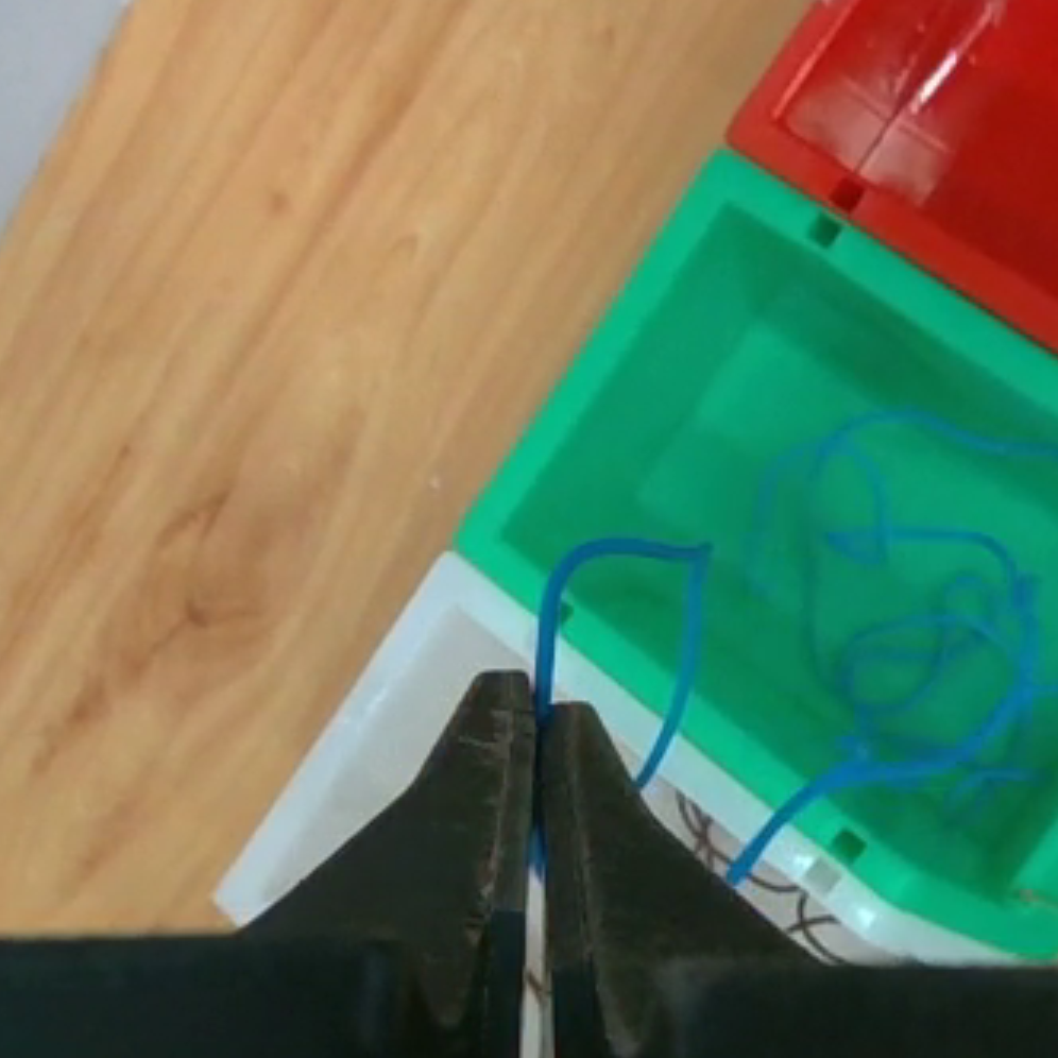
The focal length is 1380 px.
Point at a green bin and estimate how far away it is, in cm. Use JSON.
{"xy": [600, 374], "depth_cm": 34.1}
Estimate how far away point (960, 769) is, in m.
0.376
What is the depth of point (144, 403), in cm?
48.6
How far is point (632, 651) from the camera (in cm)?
33.5
